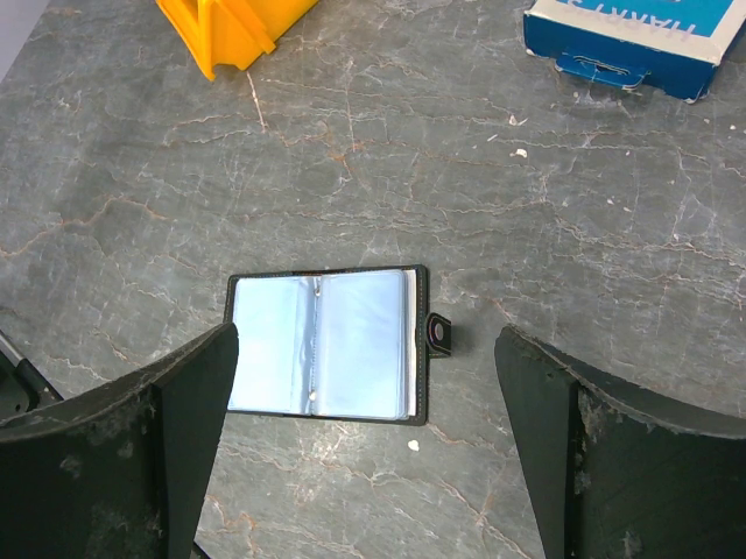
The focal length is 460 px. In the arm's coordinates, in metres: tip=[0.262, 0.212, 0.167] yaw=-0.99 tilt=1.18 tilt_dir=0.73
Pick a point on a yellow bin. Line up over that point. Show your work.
Yellow bin: pixel (224, 32)
Going straight down, the gripper lands at: (449, 369)
Error right in the picture ≈ -0.155 m
Error up in the picture ≈ 0.267 m
Picture right, in the arm's axes = (cos(yaw), sin(yaw)) = (cos(-0.99), sin(-0.99)) = (0.549, -0.836)
Picture up, in the arm's axes = (-sin(yaw), cos(yaw)) = (0.836, 0.549)
Move = error right * picture right + error up * picture up = -0.155 * (0.549, -0.836) + 0.267 * (0.836, 0.549) = (0.138, 0.276) m
New position = tip + move = (0.262, 0.212) + (0.138, 0.276) = (0.400, 0.488) m
Length of the move = sqrt(0.138^2 + 0.276^2) = 0.309 m
Lined up before the move (within 0.02 m)? 0.309 >= 0.02, so no
